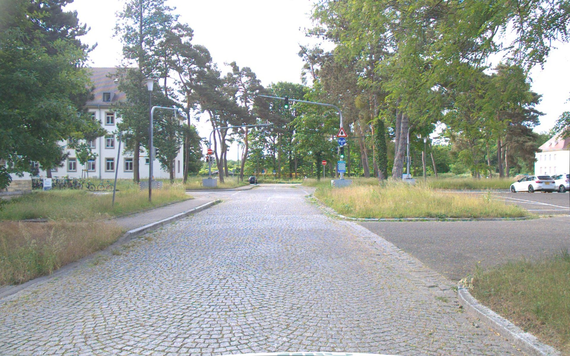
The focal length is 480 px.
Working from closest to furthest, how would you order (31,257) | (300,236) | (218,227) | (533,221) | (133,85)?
(31,257) → (300,236) → (218,227) → (533,221) → (133,85)

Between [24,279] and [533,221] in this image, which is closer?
[24,279]

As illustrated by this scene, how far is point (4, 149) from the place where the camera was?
8.80 metres

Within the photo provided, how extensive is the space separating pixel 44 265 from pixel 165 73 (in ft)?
159

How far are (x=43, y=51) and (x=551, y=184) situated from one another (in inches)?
1534

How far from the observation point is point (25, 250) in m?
8.15

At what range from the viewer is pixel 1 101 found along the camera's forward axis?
9796 mm

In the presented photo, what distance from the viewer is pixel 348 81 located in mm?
35671

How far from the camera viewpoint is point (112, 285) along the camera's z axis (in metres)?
7.02

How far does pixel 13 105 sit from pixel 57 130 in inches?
79.4

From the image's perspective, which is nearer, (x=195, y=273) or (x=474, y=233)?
(x=195, y=273)

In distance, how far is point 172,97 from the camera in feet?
164

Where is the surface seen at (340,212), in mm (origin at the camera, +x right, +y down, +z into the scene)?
(2096, 1450, 19644)

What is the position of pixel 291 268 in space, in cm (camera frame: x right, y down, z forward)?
(3, 146, 785)

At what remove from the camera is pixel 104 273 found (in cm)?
805

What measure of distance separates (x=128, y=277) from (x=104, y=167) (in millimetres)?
73584

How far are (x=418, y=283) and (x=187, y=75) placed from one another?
1922 inches

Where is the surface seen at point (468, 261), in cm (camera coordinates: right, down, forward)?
(323, 149, 869)

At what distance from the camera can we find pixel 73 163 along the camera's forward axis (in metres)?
76.0

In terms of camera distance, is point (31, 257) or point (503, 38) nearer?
point (503, 38)

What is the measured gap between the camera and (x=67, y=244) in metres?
8.75

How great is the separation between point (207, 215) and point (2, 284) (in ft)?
38.3

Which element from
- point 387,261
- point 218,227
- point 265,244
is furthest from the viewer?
point 218,227
